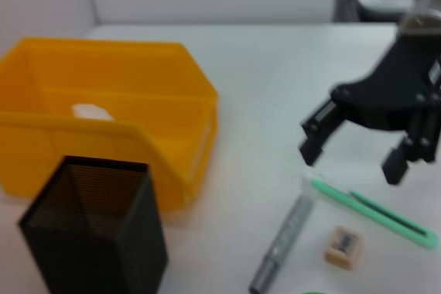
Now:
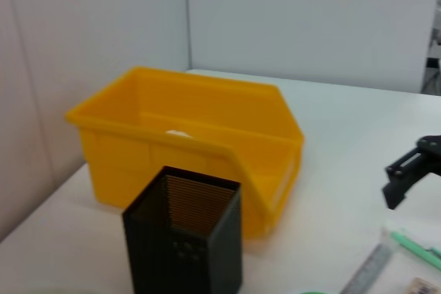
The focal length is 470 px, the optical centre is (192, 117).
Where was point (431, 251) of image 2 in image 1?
[351, 195]
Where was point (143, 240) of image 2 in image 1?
[46, 247]
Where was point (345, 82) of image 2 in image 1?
[259, 23]
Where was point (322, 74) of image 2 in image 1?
[235, 17]
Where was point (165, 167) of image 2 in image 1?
[66, 157]
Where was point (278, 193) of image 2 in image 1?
[196, 160]
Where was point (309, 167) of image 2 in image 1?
[228, 121]
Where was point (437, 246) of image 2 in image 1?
[356, 189]
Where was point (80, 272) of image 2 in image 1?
out of view
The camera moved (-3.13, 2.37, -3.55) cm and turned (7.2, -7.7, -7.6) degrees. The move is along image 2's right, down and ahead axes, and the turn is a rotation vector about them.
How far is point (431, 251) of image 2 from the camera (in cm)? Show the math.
Match in image 1: (351, 195)
Lens distortion: small
With the camera's turn undone = (351, 195) rotated by (-7.2, 7.7, 7.6) degrees = (415, 291)
Shift in y = 291 − 251 = 40 px
Pixels from centre = 291 − 117 = 174 px
Depth = (focal length × move down − pixels from centre × move ahead) ÷ shift = (470 × 2.37 − 174 × (-3.55)) ÷ 40 = (1113.9 − (-617.7)) ÷ 40 = 1731.6 ÷ 40 = 43.3 cm
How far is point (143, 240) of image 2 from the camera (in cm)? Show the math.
Match in image 1: (46, 247)
Lens distortion: small
With the camera's turn undone = (46, 247) rotated by (-7.2, 7.7, 7.6) degrees = (89, 290)
Shift in x = 89 − 143 = -54 px
Pixels from centre = 89 − 192 = -103 px
Depth = (focal length × move right − pixels from centre × move ahead) ÷ shift = (470 × (-3.13) − (-103) × (-3.55)) ÷ (-54) = (-1471.1 − 365.65) ÷ (-54) = -1836.75 ÷ (-54) = 34.0 cm
